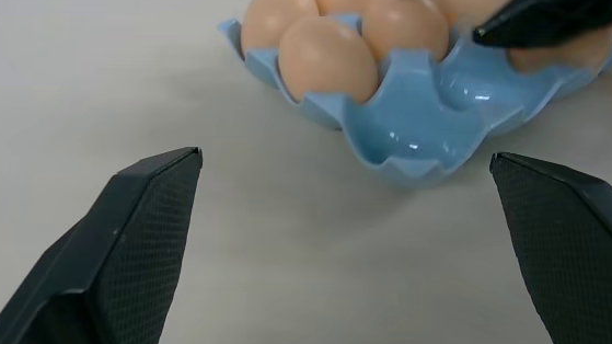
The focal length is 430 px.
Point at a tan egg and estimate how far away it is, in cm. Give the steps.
Position in the image: (325, 58)
Edge pixels: (278, 57), (374, 61)
Size in the image = √((374 − 278)² + (61 − 57)²) = 96 px
Physical size ≈ 3.6 cm
Distance from the camera = focal length × physical size ÷ size in the image = 430 × 3.6 ÷ 96 = 16.1 cm
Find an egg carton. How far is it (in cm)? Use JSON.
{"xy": [432, 111], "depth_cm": 15.7}
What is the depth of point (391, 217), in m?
0.150
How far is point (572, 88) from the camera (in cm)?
17.1
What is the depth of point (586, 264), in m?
0.068
